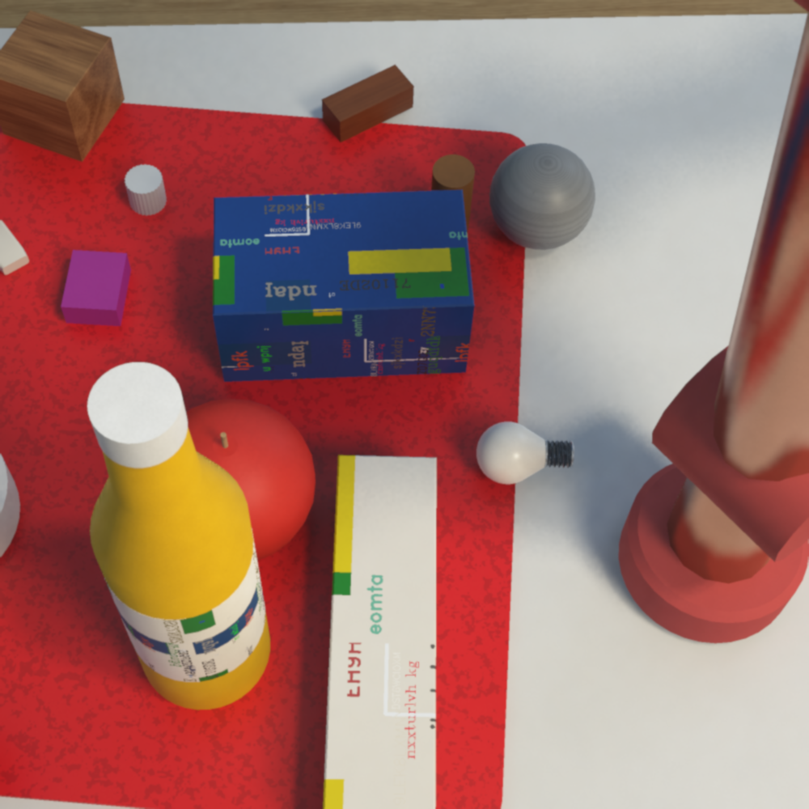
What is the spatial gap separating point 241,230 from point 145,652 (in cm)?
21.8

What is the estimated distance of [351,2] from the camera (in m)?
2.127

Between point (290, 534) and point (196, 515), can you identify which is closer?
point (196, 515)

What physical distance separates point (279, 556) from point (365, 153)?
25.3 cm

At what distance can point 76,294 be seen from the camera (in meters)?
0.719

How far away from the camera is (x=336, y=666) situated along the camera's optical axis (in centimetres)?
60.1

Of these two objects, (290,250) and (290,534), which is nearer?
(290,534)

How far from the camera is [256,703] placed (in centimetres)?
63.1

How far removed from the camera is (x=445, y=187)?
0.719 m

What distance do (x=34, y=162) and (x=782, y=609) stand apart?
471 mm

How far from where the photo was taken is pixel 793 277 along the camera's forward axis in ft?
1.294

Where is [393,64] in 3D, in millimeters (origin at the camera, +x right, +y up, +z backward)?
(-7, 204, -828)

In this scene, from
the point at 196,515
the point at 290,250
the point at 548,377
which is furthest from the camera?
the point at 548,377

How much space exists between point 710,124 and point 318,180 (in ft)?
0.767

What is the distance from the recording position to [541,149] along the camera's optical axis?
2.379 ft

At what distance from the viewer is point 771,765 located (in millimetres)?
625

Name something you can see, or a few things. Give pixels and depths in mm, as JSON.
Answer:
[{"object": "block", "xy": [57, 85], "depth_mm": 742}]

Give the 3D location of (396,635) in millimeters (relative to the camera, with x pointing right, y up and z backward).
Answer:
(-3, -102, -609)
